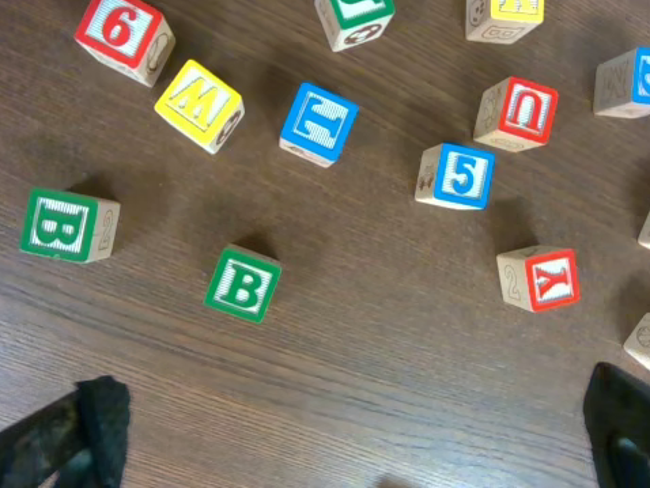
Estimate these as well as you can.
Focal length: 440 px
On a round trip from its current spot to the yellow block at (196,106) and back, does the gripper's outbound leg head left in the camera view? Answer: Yes
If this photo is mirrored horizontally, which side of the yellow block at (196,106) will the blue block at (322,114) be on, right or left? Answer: Left
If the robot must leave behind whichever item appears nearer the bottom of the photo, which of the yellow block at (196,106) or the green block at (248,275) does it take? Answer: The yellow block
